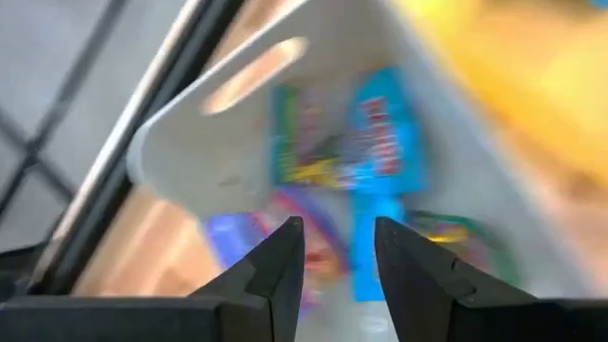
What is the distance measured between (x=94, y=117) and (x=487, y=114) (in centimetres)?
153.7

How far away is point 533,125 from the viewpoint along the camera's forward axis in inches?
6.91

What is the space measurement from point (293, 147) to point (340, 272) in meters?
0.08

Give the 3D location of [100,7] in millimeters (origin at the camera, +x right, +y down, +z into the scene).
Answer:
(-847, -679, 1351)

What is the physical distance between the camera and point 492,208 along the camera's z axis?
0.593 ft

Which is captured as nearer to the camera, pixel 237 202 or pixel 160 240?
pixel 237 202

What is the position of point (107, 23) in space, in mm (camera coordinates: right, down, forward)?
(-810, -607, 1336)

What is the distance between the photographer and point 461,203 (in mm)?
185

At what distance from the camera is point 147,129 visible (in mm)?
152

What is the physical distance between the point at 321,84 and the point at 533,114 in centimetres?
11.9

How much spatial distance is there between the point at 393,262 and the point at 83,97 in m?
1.63

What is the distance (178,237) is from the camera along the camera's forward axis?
24.2 centimetres

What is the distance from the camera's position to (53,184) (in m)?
1.41

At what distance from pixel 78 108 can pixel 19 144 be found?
372 millimetres

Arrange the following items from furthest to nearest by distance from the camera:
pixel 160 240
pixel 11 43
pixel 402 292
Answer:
pixel 11 43, pixel 160 240, pixel 402 292

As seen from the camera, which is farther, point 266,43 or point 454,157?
point 454,157

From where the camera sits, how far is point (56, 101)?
1410 mm

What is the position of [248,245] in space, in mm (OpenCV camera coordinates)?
(-30, 40, 174)

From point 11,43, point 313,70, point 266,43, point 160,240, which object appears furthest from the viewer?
point 11,43

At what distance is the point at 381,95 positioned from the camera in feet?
0.60

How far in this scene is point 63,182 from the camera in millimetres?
1397

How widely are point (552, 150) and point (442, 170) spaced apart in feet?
0.19

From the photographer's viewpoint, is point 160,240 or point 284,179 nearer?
point 284,179
